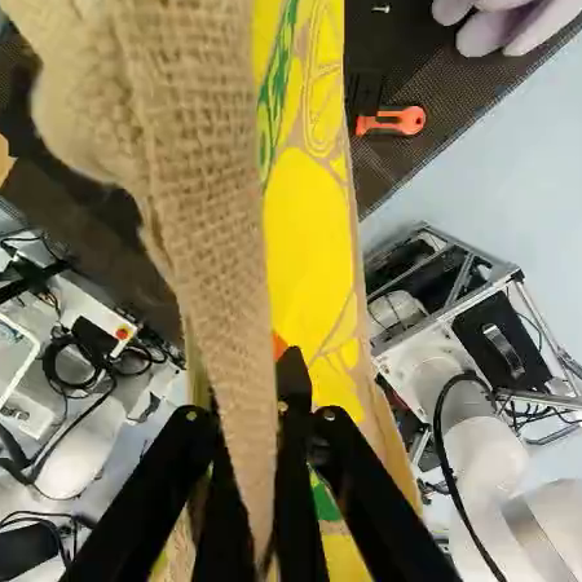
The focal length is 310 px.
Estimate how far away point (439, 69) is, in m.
0.440
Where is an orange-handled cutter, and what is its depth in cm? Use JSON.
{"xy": [400, 122], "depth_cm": 45.9}
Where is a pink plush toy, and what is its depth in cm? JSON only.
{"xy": [524, 0], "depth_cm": 31.5}
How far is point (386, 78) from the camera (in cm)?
44.8
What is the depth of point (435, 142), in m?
0.477
